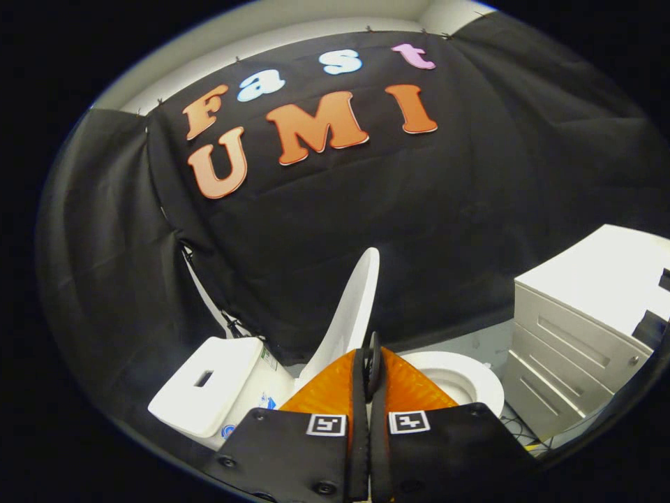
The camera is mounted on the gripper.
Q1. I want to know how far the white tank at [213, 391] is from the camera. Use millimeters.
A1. 295 millimeters

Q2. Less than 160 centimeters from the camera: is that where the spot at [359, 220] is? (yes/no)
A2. yes

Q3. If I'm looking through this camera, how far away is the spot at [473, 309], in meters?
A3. 1.018 meters

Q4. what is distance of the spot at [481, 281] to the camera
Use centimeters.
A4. 96.2 centimeters

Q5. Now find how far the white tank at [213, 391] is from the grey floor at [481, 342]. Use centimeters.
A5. 117.5 centimeters

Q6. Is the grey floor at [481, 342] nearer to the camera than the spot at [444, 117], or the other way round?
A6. the spot at [444, 117]

